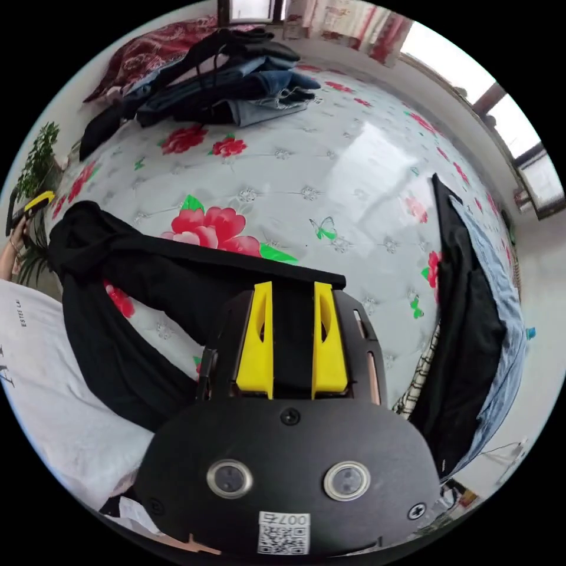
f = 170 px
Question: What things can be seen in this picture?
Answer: Clothes, a flower-patterned surface, a gripper, a plant, windows and curtains

Question: What depth does the camera see the pants near (147,277) at? Reply in plain English.
Answer: The pants near (147,277) sit about 22.9 centimetres away.

Question: Pixel (306,144) is how far from the pants near (147,277)? Reply in plain English.
Answer: About 44.2 centimetres apart.

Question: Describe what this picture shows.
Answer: A fisheye view over a black and yellow gripper shows dark clothing spread on a shiny floral surface, with piles of other clothes near the edges and windows beyond.

Question: Relative to pixel (197,335), how far back does pixel (306,144) sit? Reply in plain English.
Answer: About 7.0 centimetres further away.

Question: What distance is pixel (220,242) from the camera at? Reply in plain English.
Answer: It's roughly 25.9 centimetres from the lens.

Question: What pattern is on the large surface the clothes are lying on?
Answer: It is pale with red flowers, green leaves and butterflies.

